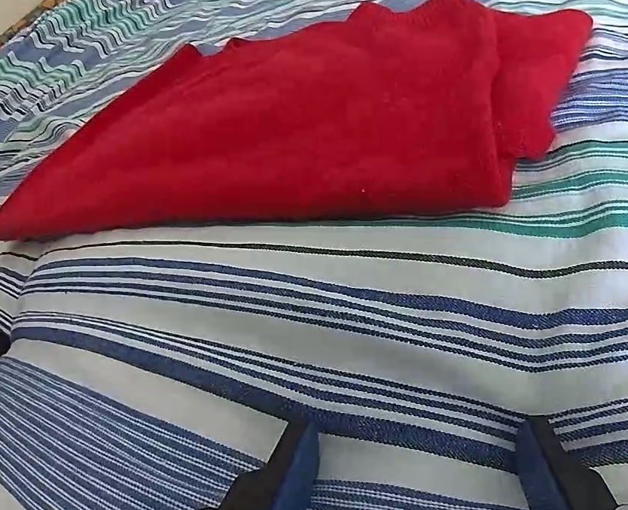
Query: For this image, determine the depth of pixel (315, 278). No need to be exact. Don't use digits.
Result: six inches
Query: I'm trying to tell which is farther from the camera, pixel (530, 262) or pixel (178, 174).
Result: pixel (178, 174)
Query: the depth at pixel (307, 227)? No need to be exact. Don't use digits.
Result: six inches
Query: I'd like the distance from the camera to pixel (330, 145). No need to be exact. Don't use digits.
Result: seven inches
